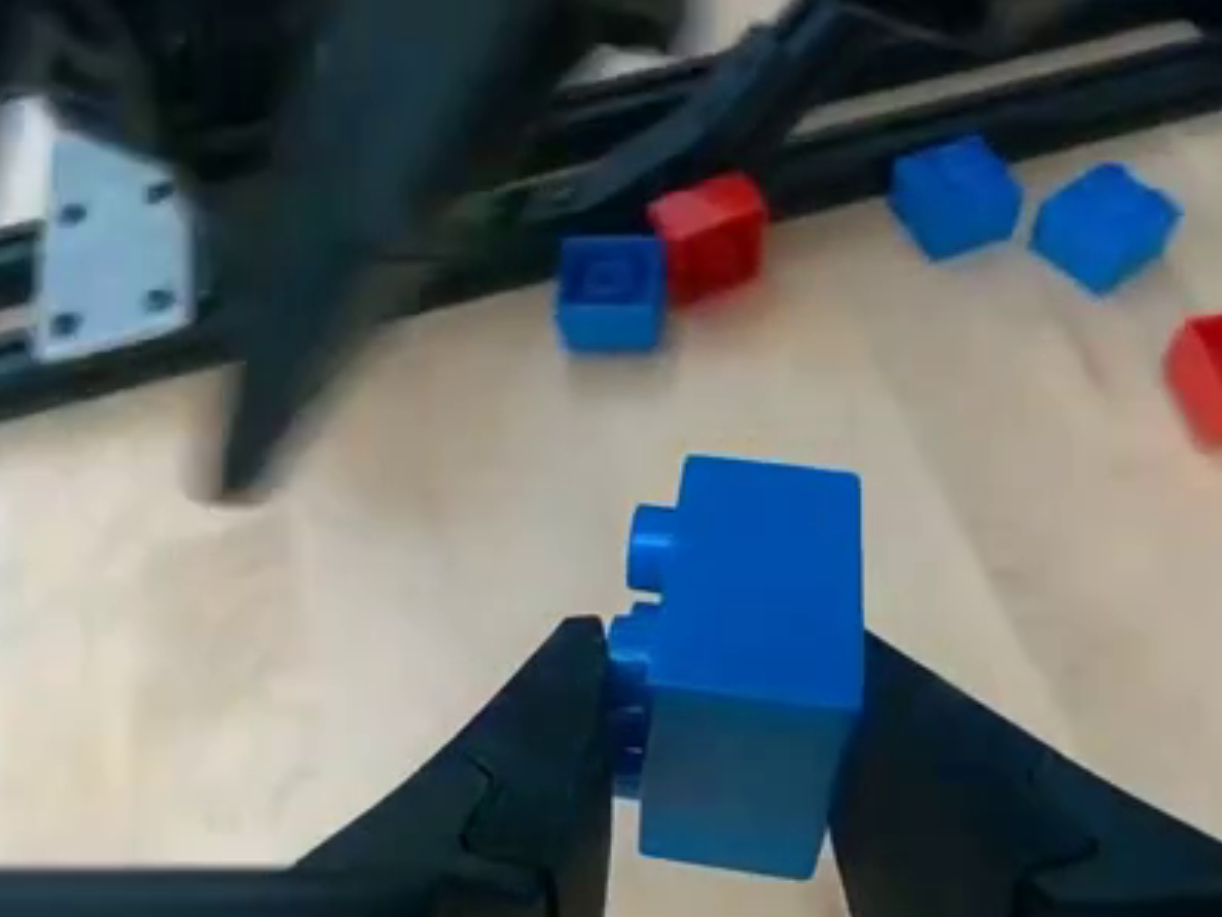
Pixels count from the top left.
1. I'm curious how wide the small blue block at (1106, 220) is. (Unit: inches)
1.5
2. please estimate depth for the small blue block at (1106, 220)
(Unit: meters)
0.311
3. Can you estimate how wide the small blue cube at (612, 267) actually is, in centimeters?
3.4
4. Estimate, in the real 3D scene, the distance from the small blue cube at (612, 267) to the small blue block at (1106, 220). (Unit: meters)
0.155
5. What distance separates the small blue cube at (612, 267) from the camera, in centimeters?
31.1
